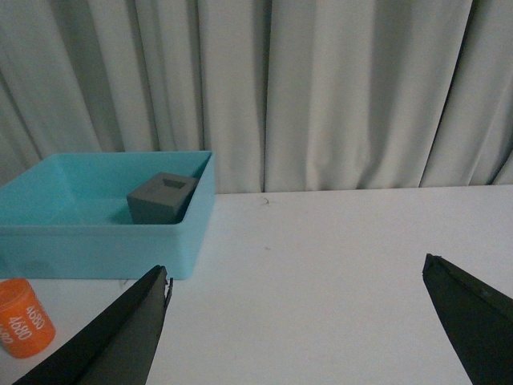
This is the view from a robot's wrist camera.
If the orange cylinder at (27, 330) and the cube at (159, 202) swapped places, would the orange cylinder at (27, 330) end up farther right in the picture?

yes

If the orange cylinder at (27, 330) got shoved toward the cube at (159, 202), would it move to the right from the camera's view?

yes

